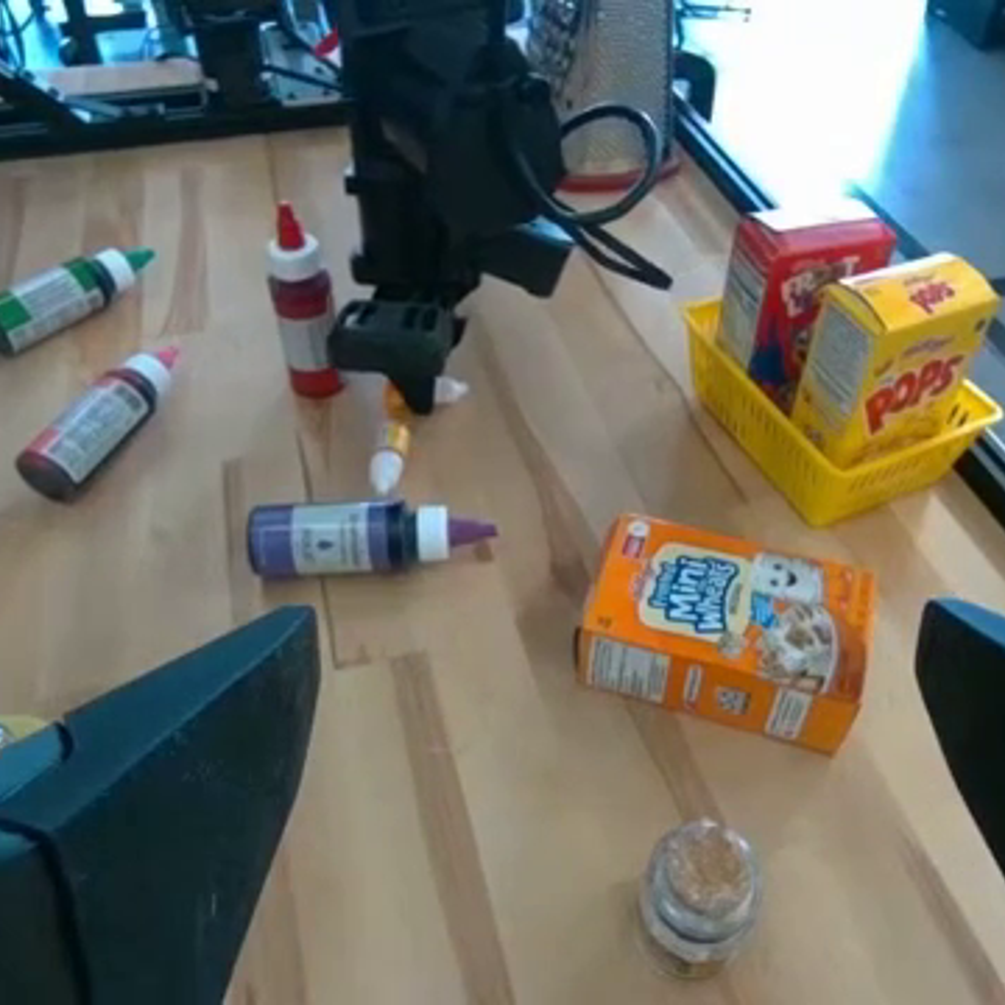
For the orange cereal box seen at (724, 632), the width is 8.0 centimetres.
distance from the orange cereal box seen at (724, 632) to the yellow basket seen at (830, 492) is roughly 11.6 centimetres
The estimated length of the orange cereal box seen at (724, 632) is 11.9 centimetres.
